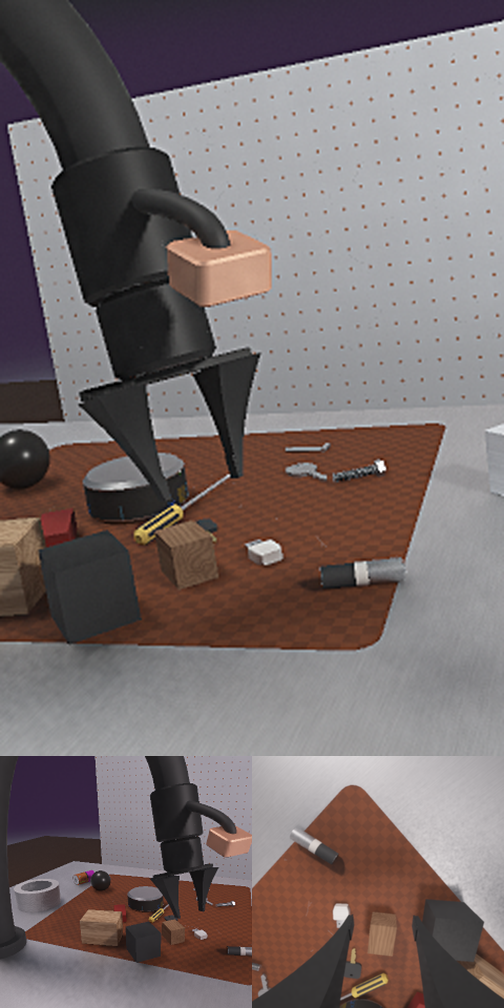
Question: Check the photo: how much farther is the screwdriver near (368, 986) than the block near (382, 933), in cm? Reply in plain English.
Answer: From the camera, the screwdriver near (368, 986) is more distant than the block near (382, 933) by 4.5 cm.

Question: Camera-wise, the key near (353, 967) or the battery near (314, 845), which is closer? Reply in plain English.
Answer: Comparing how far the key near (353, 967) and the battery near (314, 845) are from the camera, the nearer is the battery.

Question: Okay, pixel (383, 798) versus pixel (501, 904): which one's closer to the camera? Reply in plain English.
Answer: Between pixel (383, 798) and pixel (501, 904), the lens is nearest to pixel (383, 798).

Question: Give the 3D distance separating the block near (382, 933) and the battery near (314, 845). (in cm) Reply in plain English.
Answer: The straight-line distance between the block near (382, 933) and the battery near (314, 845) is 11.7 cm.

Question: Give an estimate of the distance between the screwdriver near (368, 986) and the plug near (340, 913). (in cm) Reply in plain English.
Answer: Between the screwdriver near (368, 986) and the plug near (340, 913), the distance is 10.9 cm.

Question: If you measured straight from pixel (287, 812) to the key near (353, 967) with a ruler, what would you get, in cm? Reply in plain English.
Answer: The Euclidean distance from pixel (287, 812) to the key near (353, 967) measures 20.4 cm.

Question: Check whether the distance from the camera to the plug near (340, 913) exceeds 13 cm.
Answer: Yes.

